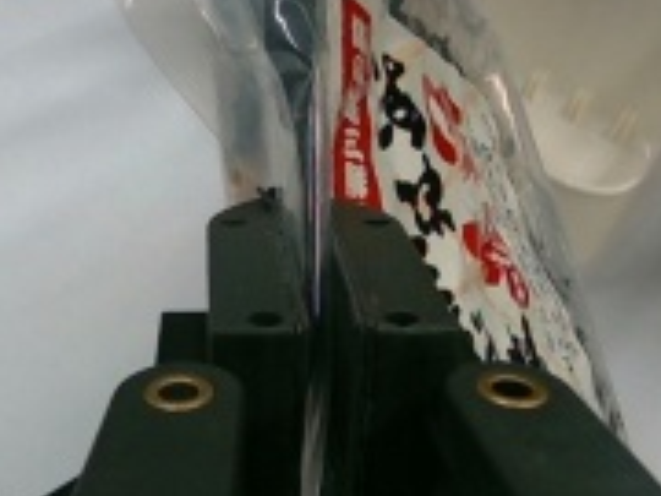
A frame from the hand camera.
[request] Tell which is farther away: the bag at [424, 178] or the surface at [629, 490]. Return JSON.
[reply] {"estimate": "bag at [424, 178]"}
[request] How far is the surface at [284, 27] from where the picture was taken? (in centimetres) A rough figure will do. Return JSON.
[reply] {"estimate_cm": 11}
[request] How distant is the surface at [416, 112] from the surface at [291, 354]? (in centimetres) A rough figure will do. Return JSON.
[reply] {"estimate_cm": 7}
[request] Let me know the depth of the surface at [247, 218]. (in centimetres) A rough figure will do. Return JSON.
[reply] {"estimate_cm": 11}
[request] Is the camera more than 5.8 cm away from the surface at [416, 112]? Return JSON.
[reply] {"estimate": true}
